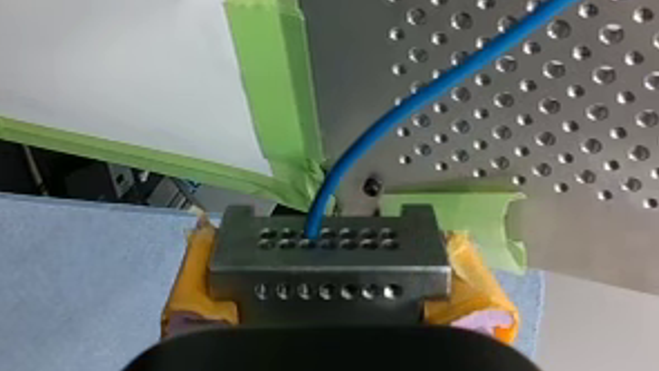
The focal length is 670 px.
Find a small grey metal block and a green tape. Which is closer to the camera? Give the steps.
Small grey metal block: pixel (356, 278), depth ≈ 11.5 cm
Green tape: pixel (468, 213), depth ≈ 35.7 cm
Depths: 11.5 < 35.7
Answer: small grey metal block
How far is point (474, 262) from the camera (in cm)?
12.7
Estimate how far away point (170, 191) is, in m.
1.11
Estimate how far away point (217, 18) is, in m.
0.35
